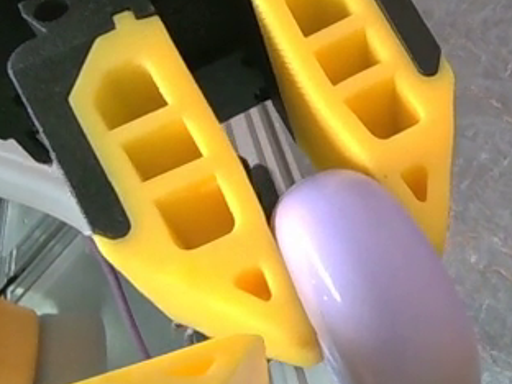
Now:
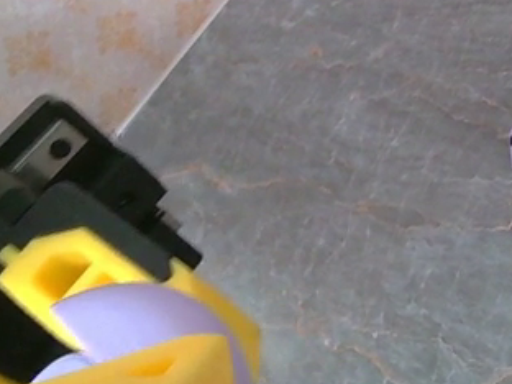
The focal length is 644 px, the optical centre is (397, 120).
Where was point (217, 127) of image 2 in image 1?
hidden
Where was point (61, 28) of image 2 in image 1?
out of view
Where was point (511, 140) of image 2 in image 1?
out of view
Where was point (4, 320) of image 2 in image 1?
moved
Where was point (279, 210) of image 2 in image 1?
hidden
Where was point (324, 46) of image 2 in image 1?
out of view
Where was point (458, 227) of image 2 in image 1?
out of view
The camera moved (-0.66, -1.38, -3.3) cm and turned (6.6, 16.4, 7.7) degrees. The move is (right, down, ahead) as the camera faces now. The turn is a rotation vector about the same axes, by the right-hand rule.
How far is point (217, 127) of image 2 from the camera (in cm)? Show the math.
Match in image 1: hidden, so can't triangulate
Depth by eye ≈ 62.7 cm
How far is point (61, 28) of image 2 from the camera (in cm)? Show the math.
Match in image 1: out of view, so can't triangulate
Depth by eye ≈ 70.0 cm
